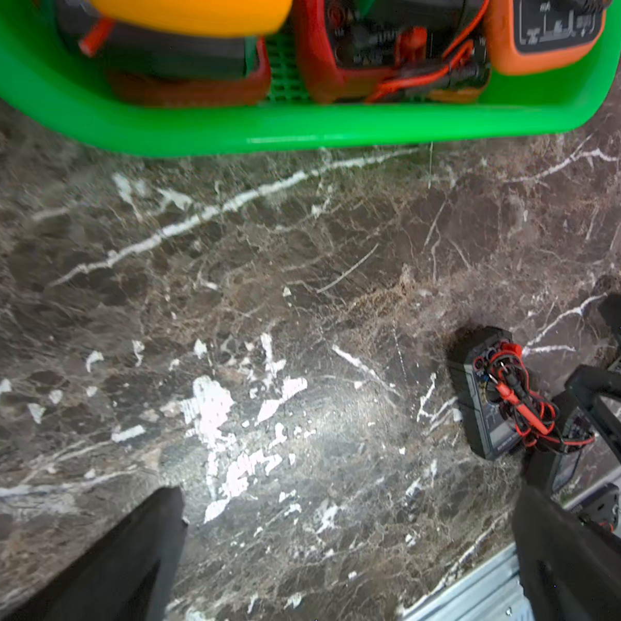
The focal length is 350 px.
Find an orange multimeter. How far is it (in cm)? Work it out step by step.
Location: (541, 33)
Opposite edges: (486, 37), (599, 37)
Apparent size = 599 - 486 = 113 px
Actual size ~ 7.4 cm
Depth = focal length * actual size / apparent size = 350 * 7.4 / 113 = 22.9 cm
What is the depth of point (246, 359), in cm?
25.7
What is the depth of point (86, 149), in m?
0.203
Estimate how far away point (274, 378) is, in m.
0.269
